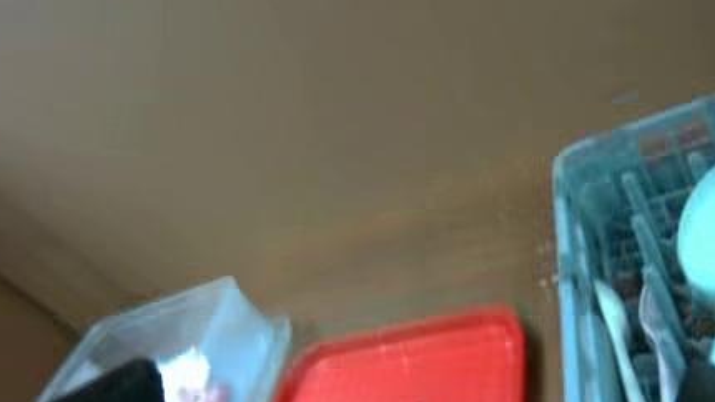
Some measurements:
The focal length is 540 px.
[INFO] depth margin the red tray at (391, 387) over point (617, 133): 8.7 centimeters
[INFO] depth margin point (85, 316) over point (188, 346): 21.2 centimeters
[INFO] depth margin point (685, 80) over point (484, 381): 8.3 centimeters
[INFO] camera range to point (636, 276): 44.8 centimeters
